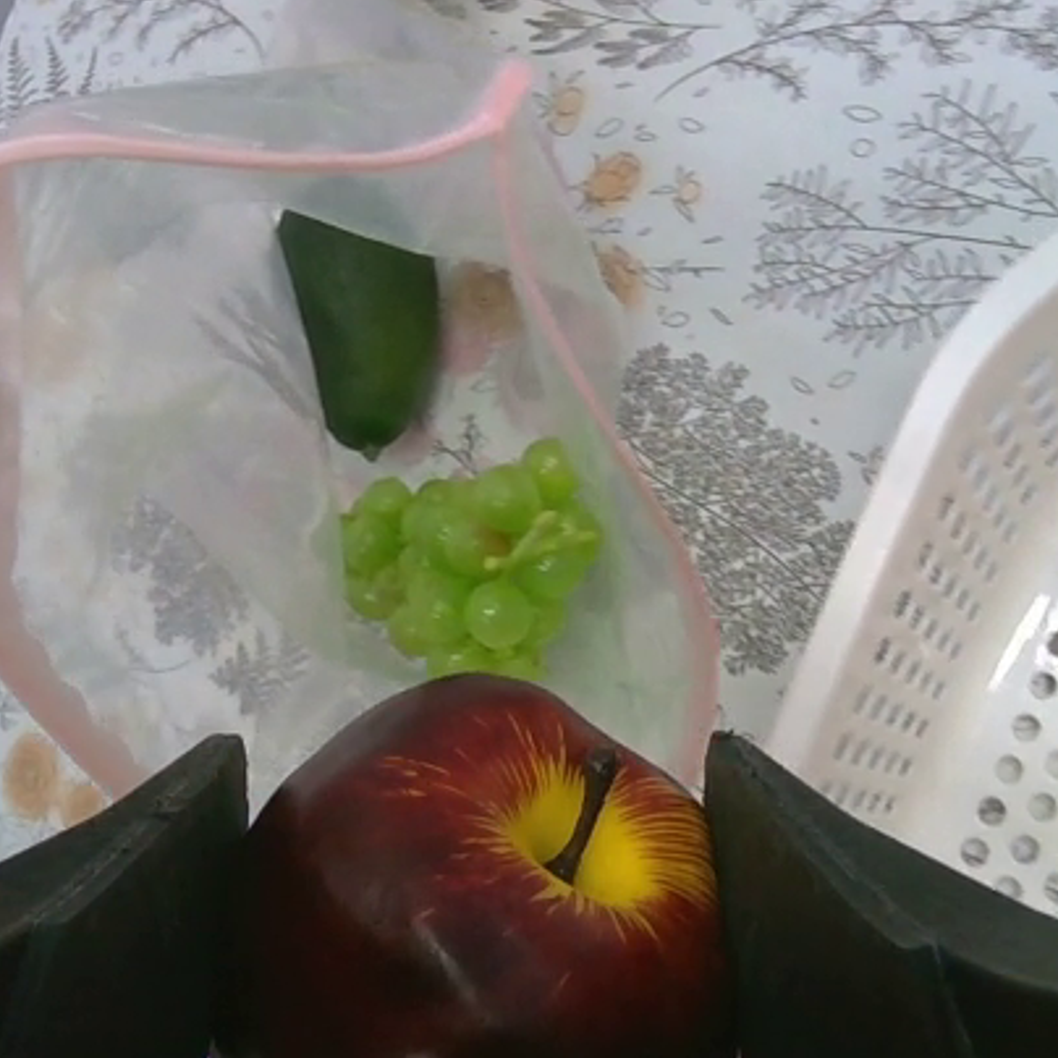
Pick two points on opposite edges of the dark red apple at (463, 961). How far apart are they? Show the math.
Real size ≈ 5.7 cm
Endpoints: (229, 961), (726, 961)
Size in the image = 726 − 229 = 497 px
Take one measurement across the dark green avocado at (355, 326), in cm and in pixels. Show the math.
Real size ≈ 5.0 cm
Endpoints: (306, 340), (438, 305)
Size in the image = √((438 − 306)² + (340 − 305)²) = 137 px
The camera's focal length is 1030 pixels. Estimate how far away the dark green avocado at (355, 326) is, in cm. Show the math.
Depth = focal length × real size ÷ size in the image = 1030 × 5.0 ÷ 137 = 37.6 cm
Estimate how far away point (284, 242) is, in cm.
35.3
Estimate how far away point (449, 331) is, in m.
0.381
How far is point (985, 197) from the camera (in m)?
0.293
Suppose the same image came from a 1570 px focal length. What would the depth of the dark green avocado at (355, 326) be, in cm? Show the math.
Depth = focal length × real size ÷ size in the image = 1570 × 5.0 ÷ 137 = 57.3 cm
